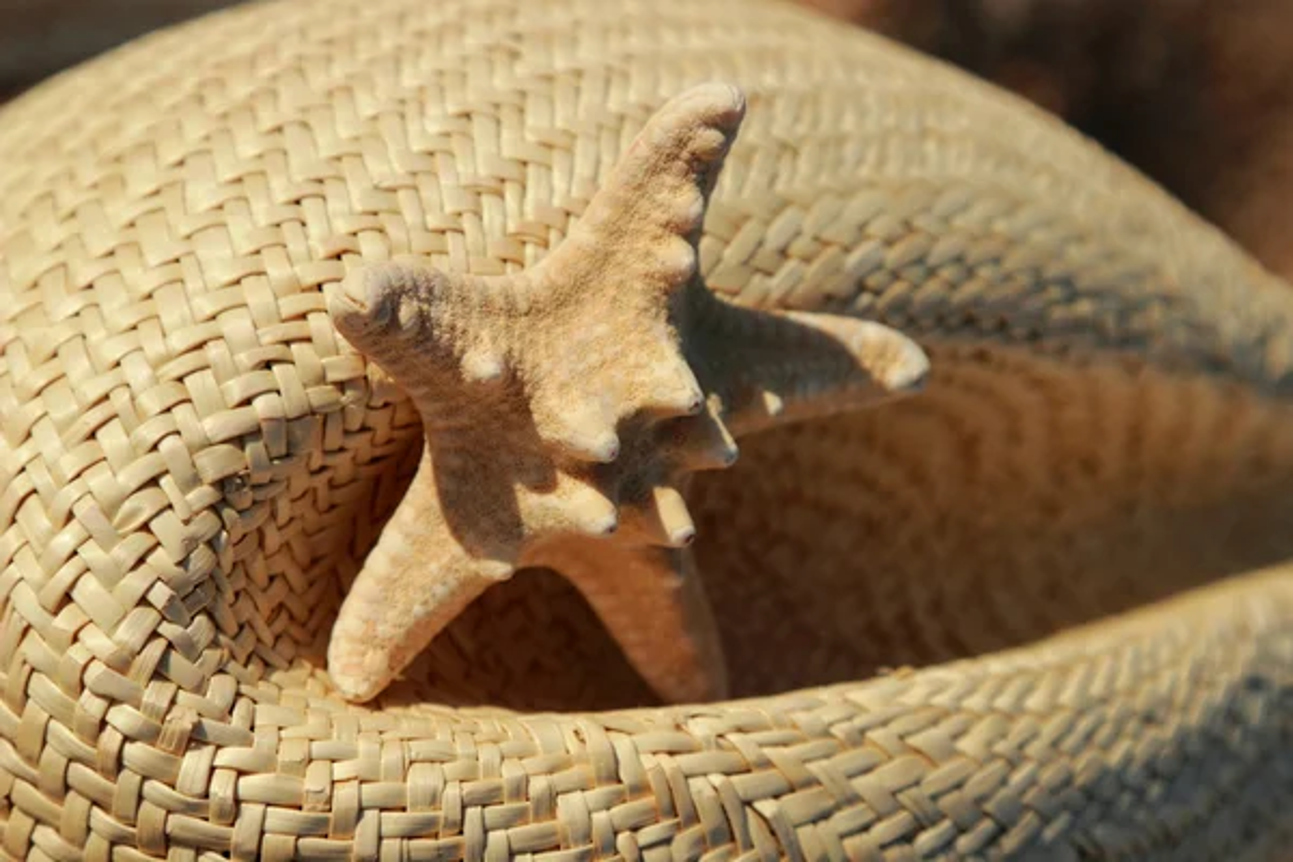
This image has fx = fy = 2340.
Between the starfish @ (587,412) and the point at (858,285), what's the distance?
Options: 5.8 centimetres | 1.5 centimetres | 0.7 centimetres | 2.9 centimetres

5.8 centimetres

Can you tell me whether the point at (858,285) or the point at (341,378) is closer to the camera?
Options: the point at (341,378) | the point at (858,285)

the point at (341,378)

Depth to the starfish @ (587,412), please.
Options: 45.4 centimetres | 23.9 centimetres

23.9 centimetres

Please tell me the depth of the point at (195,501) as seen from the camera.
Options: 11.3 centimetres | 24.0 centimetres

24.0 centimetres

please estimate depth for the point at (78,360)
Options: 49.6 centimetres | 24.5 centimetres | 34.8 centimetres | 17.2 centimetres

24.5 centimetres

